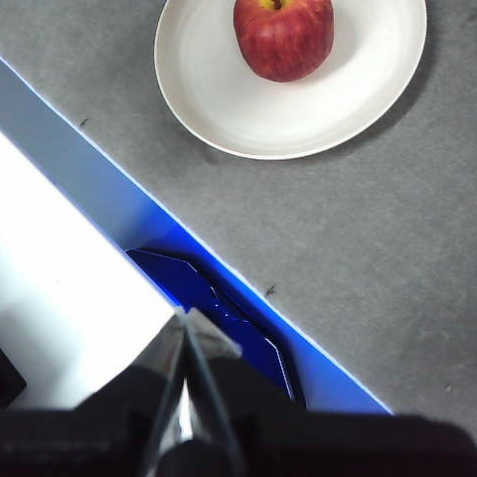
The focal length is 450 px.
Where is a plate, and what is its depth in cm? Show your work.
Pixel: (245, 114)
Endpoints: (158, 79), (409, 79)
Size in the image = 409 - 158 = 251 px
True size ~ 19.1 cm
Distance = focal length * true size / size in the image = 450 * 19.1 / 251 = 34.2 cm
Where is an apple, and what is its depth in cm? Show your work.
Pixel: (283, 35)
Endpoints: (238, 41), (332, 41)
Size in the image = 332 - 238 = 94 px
True size ~ 6.6 cm
Distance = focal length * true size / size in the image = 450 * 6.6 / 94 = 31.6 cm
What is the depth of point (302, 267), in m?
0.329
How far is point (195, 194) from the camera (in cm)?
36.2
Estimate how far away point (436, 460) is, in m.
0.054
